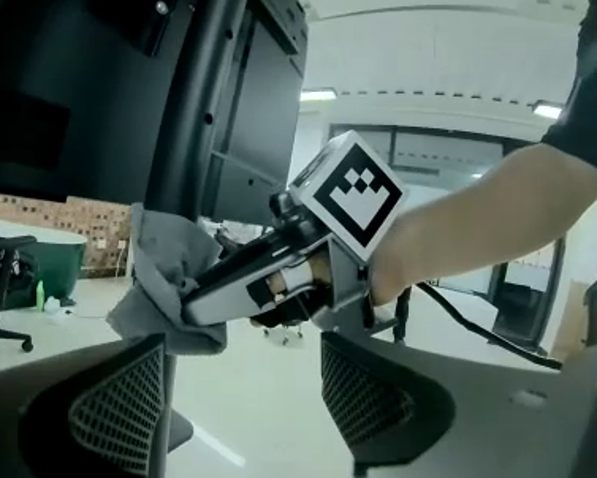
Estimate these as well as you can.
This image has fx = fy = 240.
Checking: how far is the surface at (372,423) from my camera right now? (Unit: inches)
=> 2.5 in
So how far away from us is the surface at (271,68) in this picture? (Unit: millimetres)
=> 459 mm
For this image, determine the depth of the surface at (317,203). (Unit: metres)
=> 0.151 m
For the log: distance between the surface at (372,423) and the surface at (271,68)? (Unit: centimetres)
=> 59.1 cm
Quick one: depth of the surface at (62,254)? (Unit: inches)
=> 50.6 in
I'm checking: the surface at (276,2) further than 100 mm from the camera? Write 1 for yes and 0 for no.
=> 1
